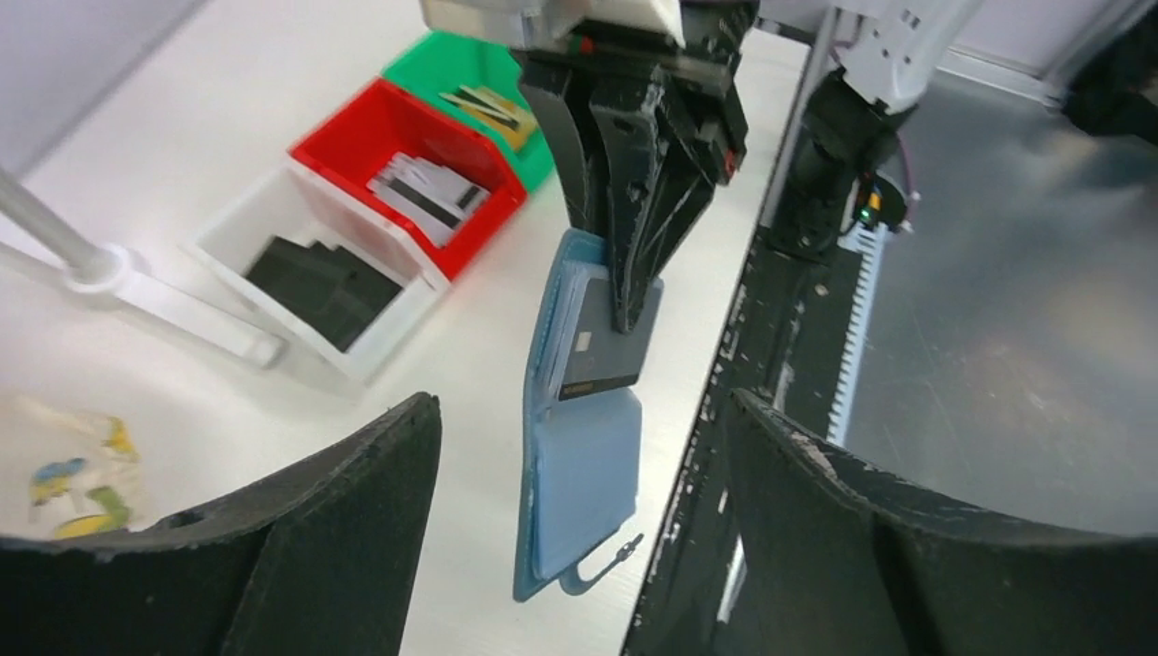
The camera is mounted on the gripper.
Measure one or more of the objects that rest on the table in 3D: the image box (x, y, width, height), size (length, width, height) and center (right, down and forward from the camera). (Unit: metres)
- white plastic bin: [188, 164, 261, 220], [0.187, 0.126, 0.069], [-0.223, -0.045, 0.524] m

